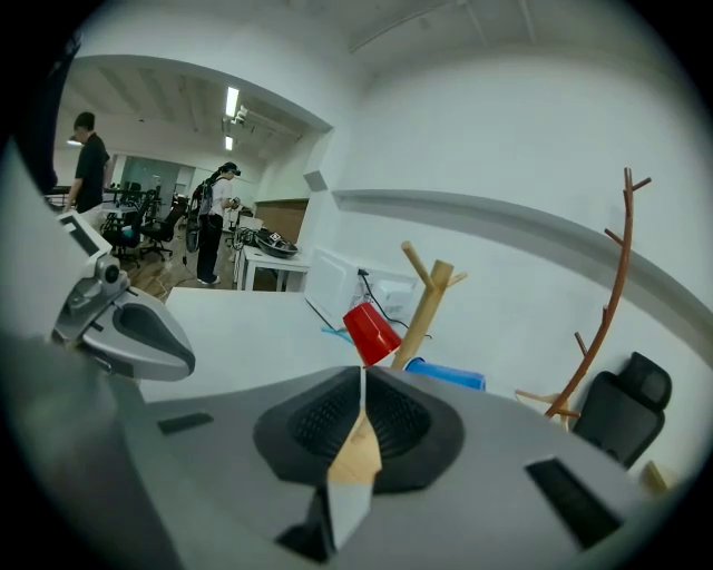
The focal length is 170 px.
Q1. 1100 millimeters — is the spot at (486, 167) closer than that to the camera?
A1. Yes

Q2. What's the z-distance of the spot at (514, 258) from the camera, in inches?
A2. I'd estimate 25.7 inches.

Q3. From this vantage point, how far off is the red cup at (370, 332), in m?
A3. 0.214 meters from the camera.

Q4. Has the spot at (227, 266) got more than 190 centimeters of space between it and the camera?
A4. Yes

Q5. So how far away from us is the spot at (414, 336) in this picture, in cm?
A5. The camera is 17.9 centimeters from the spot at (414, 336).

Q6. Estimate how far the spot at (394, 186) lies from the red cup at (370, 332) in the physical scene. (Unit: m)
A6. Roughly 1.088 meters.

